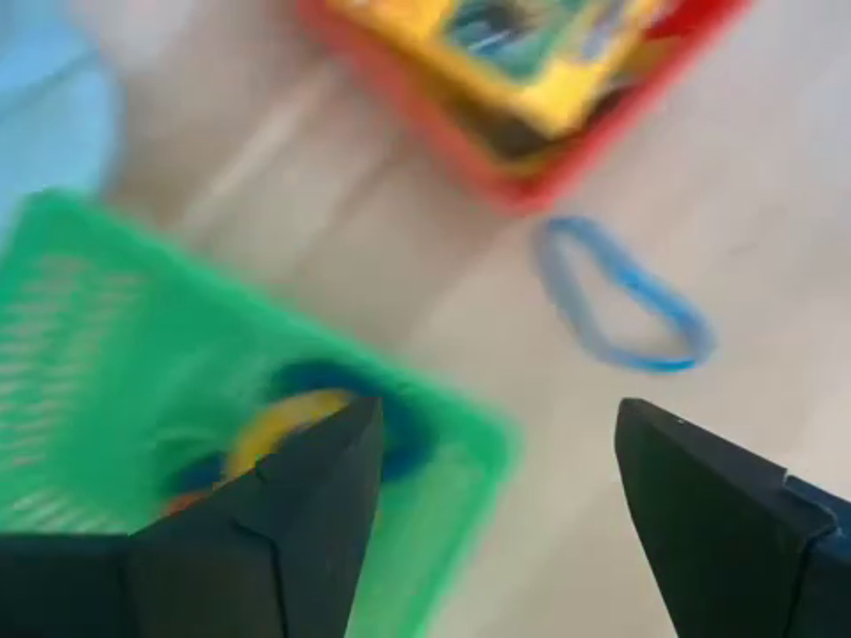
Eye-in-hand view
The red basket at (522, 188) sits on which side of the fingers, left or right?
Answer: Right
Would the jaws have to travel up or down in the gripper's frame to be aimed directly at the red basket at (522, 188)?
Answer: Up
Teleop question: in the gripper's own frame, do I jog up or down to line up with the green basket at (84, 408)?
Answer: Down
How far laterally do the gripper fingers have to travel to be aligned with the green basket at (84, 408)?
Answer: Left: 5.5 inches
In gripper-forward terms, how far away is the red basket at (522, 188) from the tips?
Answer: Around 2.8 inches
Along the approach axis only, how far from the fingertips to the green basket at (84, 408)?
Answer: Around 3.4 inches
